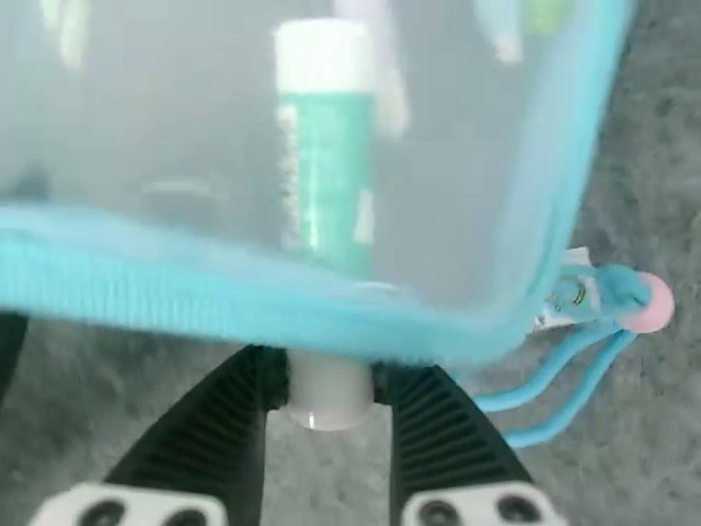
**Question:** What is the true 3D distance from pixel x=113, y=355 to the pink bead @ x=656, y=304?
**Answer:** about 211 mm

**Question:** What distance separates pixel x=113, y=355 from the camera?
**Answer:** about 201 mm

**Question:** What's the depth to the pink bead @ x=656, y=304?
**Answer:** about 182 mm

